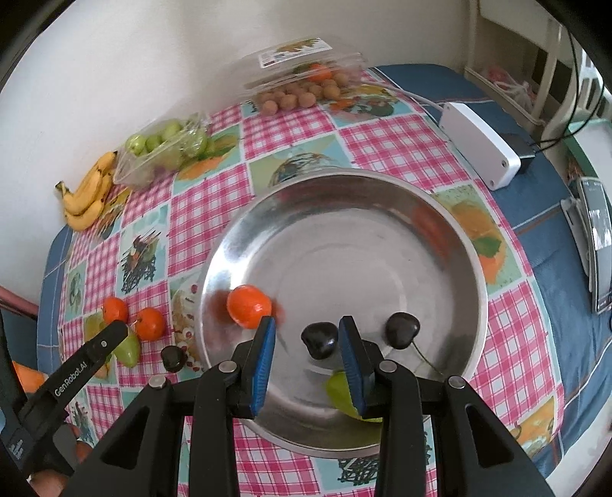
- farthest of the tangerine seen at (x=249, y=307) and the green fruit seen at (x=340, y=392): the tangerine
- greater camera distance (the point at (x=443, y=390), the steel bowl seen at (x=439, y=214)): the steel bowl seen at (x=439, y=214)
- distance camera to the white box seen at (x=480, y=143): 17.5 cm
- closer to camera (the point at (x=343, y=238) vs the point at (x=231, y=408)): the point at (x=231, y=408)
- sensor-to-point at (x=189, y=300) distance: 22.1 cm
- closer to viewer the point at (x=402, y=278) vs the point at (x=226, y=396): the point at (x=226, y=396)
- sensor-to-point at (x=142, y=219) distance: 28.7 cm
